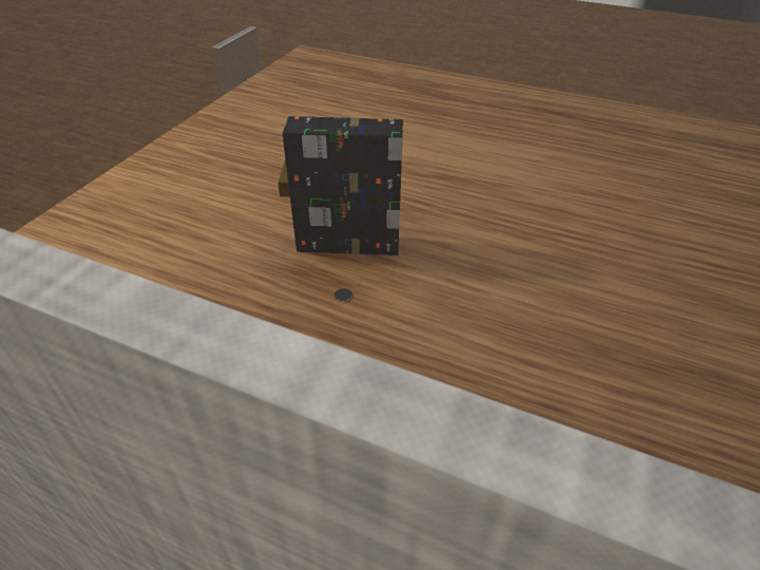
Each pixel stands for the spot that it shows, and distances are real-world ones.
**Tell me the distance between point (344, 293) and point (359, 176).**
5 in

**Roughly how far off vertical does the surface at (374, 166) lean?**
0°

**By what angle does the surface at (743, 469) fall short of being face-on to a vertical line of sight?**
0°

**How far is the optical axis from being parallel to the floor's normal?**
47°

